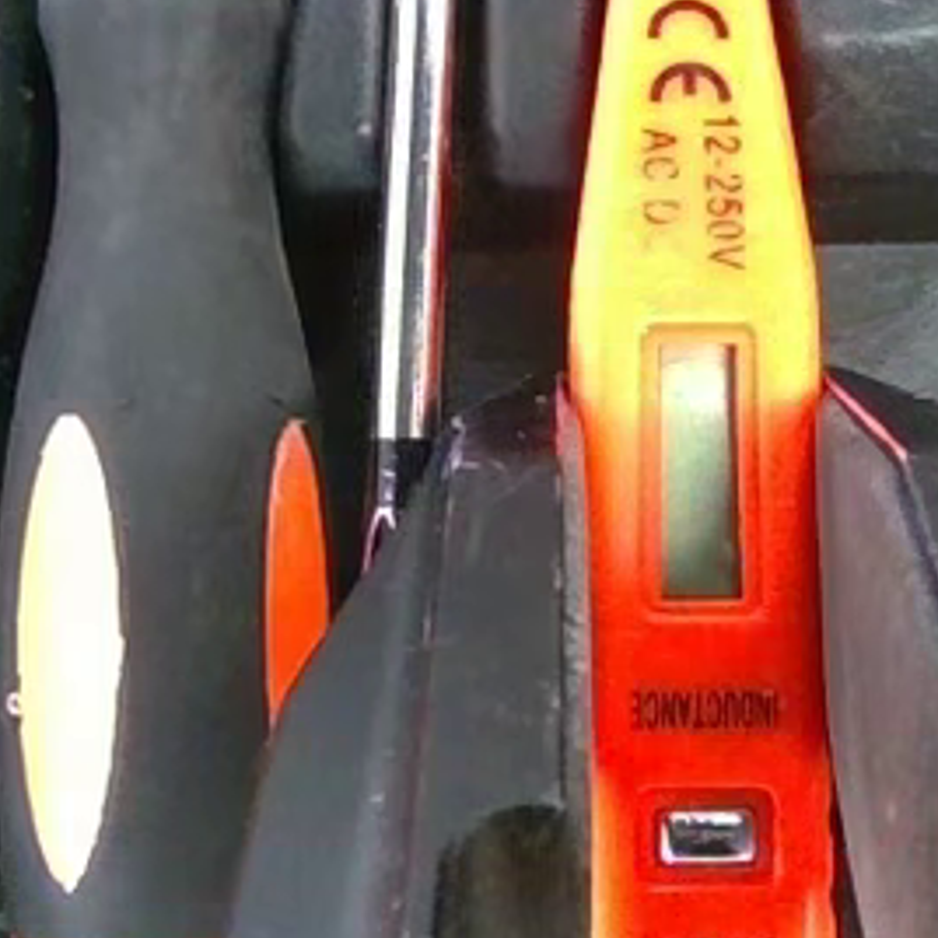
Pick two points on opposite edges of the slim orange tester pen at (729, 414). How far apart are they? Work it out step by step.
Physical size ~ 1.6 cm
Endpoints: (575, 418), (813, 413)
Size in pixels = sqrt((813 - 575)**2 + (418 - 413)**2) = 238 px
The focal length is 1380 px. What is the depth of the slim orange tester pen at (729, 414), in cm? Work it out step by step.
Distance from the camera = focal length * physical size / size in pixels = 1380 * 1.6 / 238 = 9.3 cm
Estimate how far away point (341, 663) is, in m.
0.071
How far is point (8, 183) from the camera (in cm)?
10.5
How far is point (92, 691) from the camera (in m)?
0.091
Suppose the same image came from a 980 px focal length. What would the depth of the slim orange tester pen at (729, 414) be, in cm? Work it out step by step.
Distance from the camera = focal length * physical size / size in pixels = 980 * 1.6 / 238 = 6.6 cm
